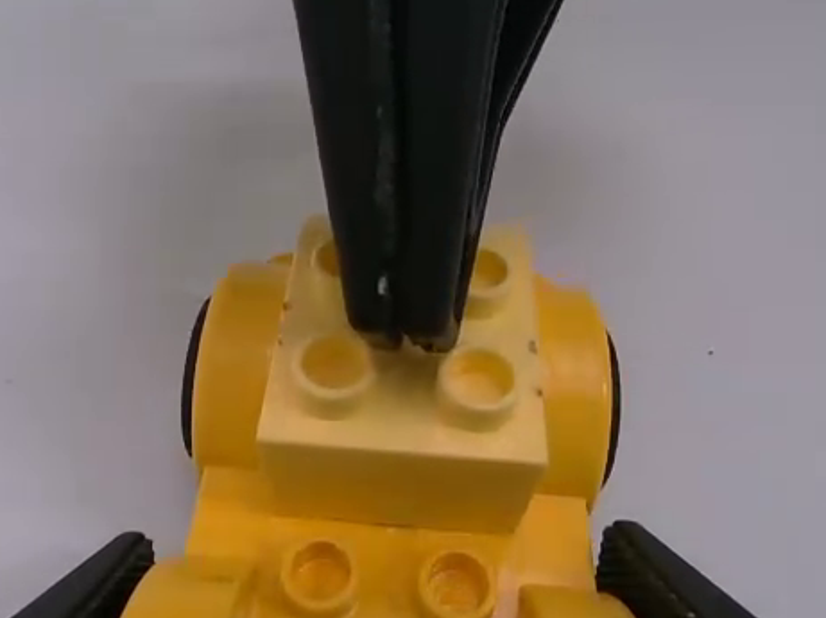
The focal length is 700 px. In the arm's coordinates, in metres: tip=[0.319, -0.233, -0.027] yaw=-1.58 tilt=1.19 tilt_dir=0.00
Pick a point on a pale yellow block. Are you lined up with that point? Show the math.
Pale yellow block: pixel (402, 446)
Spot straight below the gripper: (375, 566)
Gap right in the picture ~ 0.004 m
Gap up in the picture ~ 0.002 m
Picture right, in the arm's axes = (cos(yaw), sin(yaw)) = (cos(-1.58), sin(-1.58)) = (-0.009, -1.000)
Picture up, in the arm's axes = (-sin(yaw), cos(yaw)) = (1.000, -0.009)
Move = gap right * picture right + gap up * picture up = 0.004 * (-0.009, -1.000) + 0.002 * (1.000, -0.009) = (0.002, -0.004) m
Goal = tip + move = (0.319, -0.233) + (0.002, -0.004) = (0.321, -0.237) m
Distance to move = sqrt(0.002**2 + (-0.004)**2) = 0.004 m
Lined up (within 0.02 m)? 0.004 < 0.02, so yes
